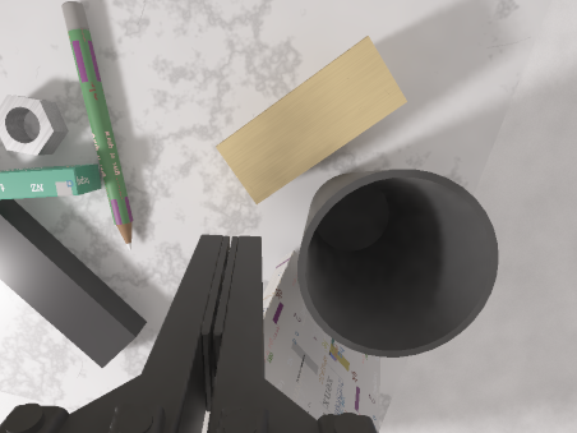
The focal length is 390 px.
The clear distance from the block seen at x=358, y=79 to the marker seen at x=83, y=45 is 69 mm.
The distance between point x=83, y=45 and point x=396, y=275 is 218 mm.
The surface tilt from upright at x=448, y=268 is 6 degrees.
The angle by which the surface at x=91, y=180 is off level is 90 degrees.
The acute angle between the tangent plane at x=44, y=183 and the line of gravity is 90 degrees.
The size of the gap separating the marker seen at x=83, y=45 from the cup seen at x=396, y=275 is 113 mm.
